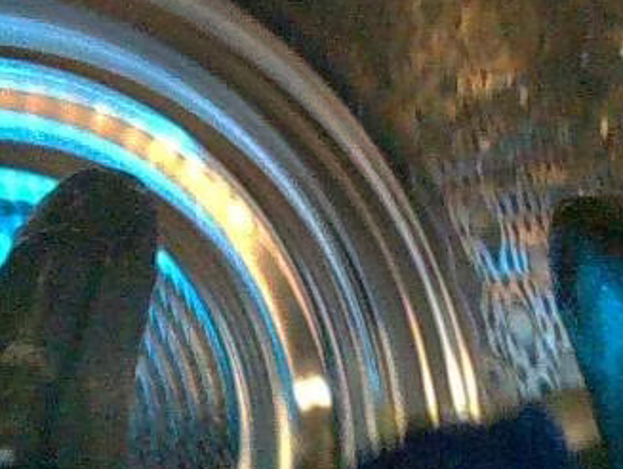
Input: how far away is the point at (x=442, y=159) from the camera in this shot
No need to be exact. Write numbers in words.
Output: forty-seven centimetres
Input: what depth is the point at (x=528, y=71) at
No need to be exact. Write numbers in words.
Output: forty-two centimetres
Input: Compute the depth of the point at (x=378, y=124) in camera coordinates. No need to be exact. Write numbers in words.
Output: forty-eight centimetres
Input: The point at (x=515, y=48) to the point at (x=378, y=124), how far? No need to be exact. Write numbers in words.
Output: ten centimetres
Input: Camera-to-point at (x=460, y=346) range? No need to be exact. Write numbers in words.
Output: forty-eight centimetres
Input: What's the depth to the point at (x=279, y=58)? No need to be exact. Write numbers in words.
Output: forty-seven centimetres
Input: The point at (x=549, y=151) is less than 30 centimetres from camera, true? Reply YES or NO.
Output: NO
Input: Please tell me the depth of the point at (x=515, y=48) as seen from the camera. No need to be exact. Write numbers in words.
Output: forty-two centimetres
